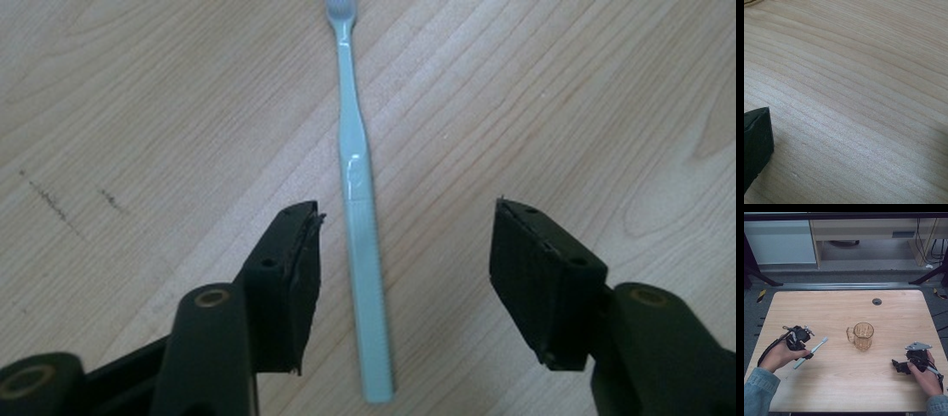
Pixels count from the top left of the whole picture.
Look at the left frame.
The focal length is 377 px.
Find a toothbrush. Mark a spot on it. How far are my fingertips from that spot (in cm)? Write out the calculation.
Where the fingertips would meet: at (402, 229), depth ≈ 11.2 cm
Toothbrush: at (360, 217), depth ≈ 15.3 cm
Forward = object depth - fingertip depth = 15.3 - 11.2 = 4.1 cm
Right of the fingertips ≈ -1.3 cm
Down from the fingertips ≈ -0.2 cm
Total distance = √(forward² + right² + down²) = √(4.1² + (-1.3)² + (-0.2)²) = 4.3 cm
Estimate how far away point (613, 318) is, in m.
0.07
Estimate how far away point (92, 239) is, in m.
0.16
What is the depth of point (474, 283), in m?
0.16
